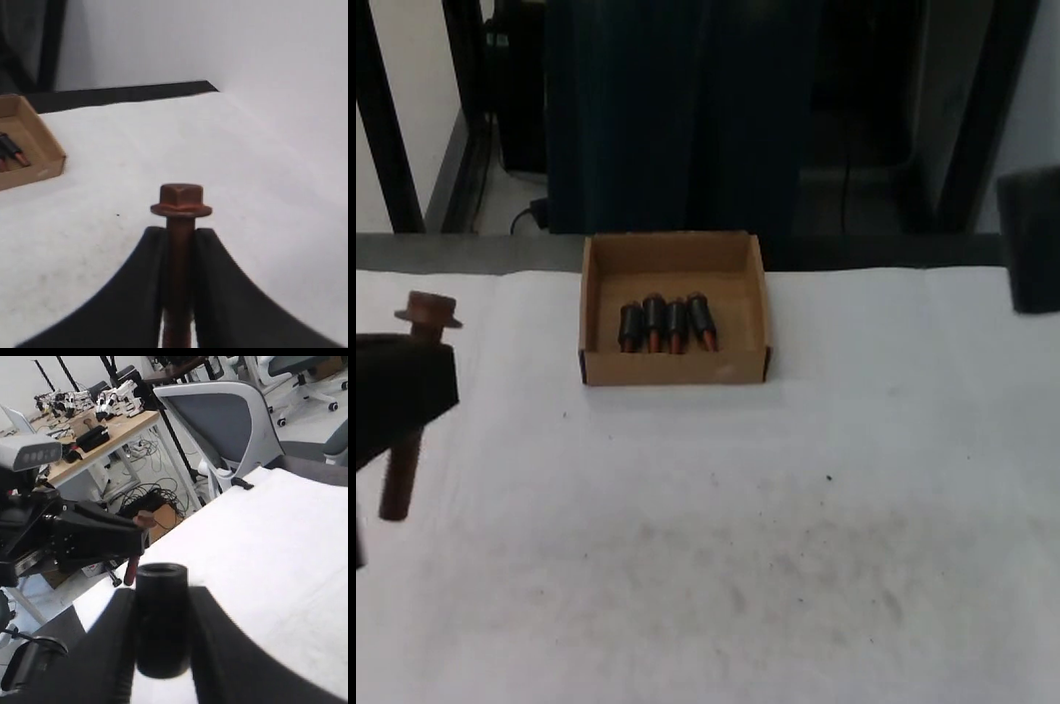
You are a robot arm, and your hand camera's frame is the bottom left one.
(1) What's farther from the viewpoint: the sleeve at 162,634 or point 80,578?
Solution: point 80,578
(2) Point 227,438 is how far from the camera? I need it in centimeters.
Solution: about 123.3 cm
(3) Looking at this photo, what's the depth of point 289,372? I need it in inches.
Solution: about 102.6 in
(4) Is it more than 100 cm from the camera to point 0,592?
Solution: yes
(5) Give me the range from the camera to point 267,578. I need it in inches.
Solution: about 25.2 in
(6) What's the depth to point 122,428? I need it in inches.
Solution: about 76.8 in
